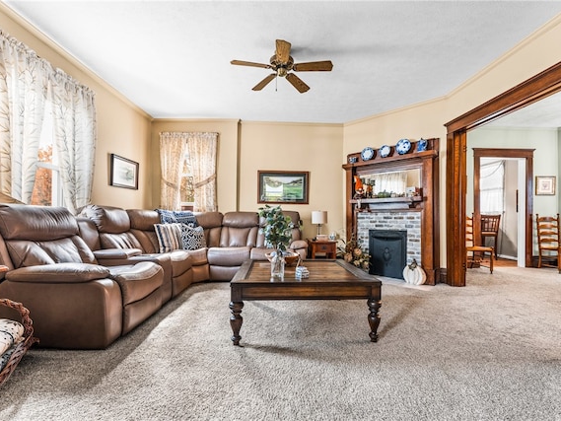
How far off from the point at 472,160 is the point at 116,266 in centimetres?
607

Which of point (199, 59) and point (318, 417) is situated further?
point (199, 59)

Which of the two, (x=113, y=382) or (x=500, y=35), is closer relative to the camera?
(x=113, y=382)

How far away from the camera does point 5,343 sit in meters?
1.60

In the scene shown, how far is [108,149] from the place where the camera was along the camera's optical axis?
162 inches

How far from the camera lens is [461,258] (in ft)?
12.7

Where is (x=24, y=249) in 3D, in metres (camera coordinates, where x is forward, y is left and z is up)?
(2.18, 1.87, -0.29)

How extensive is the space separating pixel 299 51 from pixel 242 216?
8.91 feet

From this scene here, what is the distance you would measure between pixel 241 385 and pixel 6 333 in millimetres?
1328

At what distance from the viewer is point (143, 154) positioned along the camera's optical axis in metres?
5.08

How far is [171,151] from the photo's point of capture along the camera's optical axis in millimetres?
5258

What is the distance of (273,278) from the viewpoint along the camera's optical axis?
218 centimetres

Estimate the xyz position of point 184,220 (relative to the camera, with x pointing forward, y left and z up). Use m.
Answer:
(4.52, 1.48, -0.15)

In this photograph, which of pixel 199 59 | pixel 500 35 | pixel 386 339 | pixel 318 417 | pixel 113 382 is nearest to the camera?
pixel 318 417

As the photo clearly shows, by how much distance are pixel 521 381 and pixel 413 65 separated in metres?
3.12

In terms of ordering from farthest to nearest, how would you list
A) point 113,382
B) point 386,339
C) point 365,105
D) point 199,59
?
1. point 365,105
2. point 199,59
3. point 386,339
4. point 113,382

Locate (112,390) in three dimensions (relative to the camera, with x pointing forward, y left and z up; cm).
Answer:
(153, 87, -94)

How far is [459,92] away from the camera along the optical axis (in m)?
3.76

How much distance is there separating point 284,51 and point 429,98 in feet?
8.43

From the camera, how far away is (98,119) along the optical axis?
3.83 metres

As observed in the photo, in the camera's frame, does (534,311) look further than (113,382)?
Yes

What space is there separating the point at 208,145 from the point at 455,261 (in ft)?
14.4

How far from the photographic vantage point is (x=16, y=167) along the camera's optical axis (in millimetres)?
2575
